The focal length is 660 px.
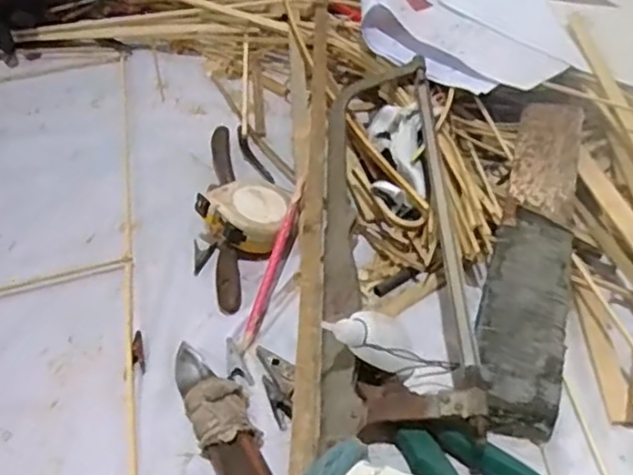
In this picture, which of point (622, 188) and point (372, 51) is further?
point (372, 51)

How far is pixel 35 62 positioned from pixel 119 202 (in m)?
0.373

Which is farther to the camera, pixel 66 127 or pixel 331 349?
pixel 66 127

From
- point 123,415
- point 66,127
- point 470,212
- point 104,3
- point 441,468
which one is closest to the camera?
point 441,468

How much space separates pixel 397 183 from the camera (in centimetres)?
56.5

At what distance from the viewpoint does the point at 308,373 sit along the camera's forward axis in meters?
0.446

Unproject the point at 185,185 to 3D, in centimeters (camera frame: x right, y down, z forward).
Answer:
(-12.9, -5.1, 64.4)

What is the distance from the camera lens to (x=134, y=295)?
21.12 inches

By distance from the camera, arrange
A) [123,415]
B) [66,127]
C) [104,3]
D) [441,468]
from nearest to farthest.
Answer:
[441,468]
[123,415]
[66,127]
[104,3]

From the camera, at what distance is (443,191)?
525 mm

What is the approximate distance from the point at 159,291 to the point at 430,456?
0.251 meters

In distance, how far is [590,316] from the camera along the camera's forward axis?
0.485 meters

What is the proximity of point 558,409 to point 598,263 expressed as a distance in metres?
0.140

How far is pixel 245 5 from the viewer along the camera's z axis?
0.862 m

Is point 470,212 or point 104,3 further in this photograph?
point 104,3

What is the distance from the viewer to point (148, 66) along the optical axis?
2.694 feet

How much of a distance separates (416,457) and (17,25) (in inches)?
30.20

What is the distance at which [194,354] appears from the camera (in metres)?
0.479

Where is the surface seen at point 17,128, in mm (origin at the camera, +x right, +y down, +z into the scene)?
(-344, -125, 743)

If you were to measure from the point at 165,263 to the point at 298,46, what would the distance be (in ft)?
1.016

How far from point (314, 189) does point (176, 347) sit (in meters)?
0.174

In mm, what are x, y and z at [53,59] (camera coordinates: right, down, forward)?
(-348, -235, 857)

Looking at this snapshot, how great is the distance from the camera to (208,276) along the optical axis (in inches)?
21.64
